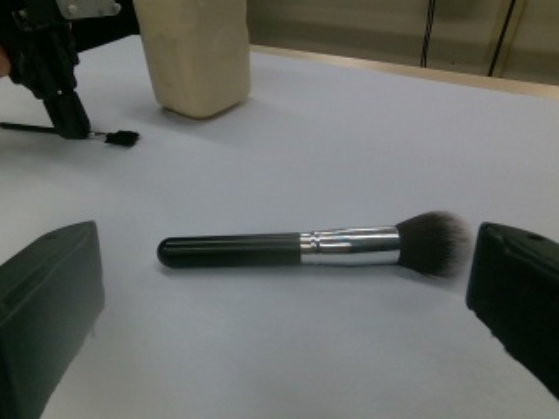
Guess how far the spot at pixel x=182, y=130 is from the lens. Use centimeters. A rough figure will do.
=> That's 35 centimeters.
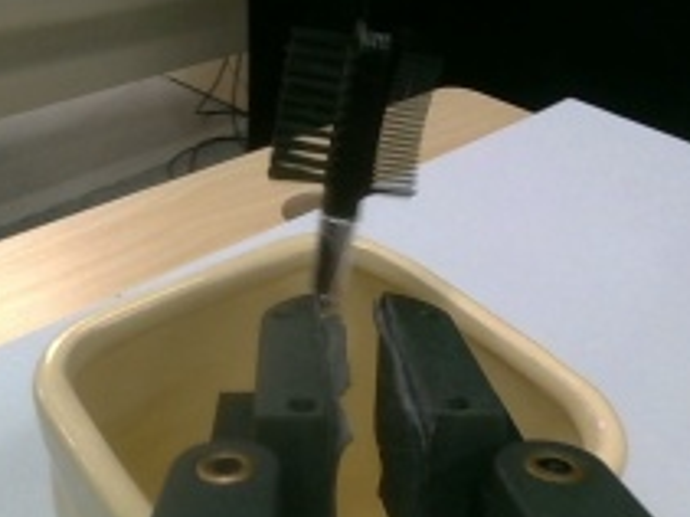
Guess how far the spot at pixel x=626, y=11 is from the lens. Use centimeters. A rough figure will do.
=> That's 99 centimeters.
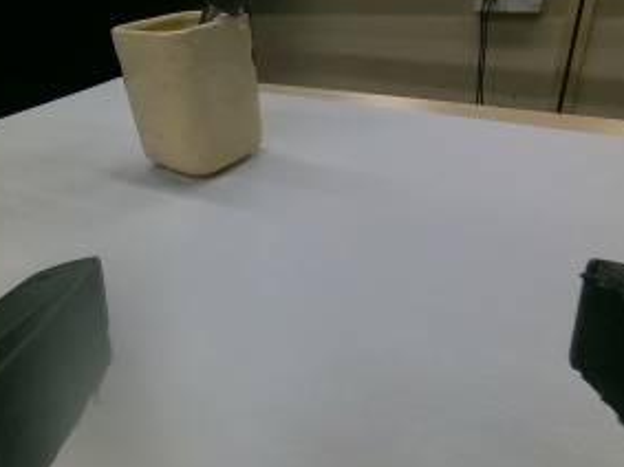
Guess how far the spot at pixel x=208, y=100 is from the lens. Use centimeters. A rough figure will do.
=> That's 34 centimeters.
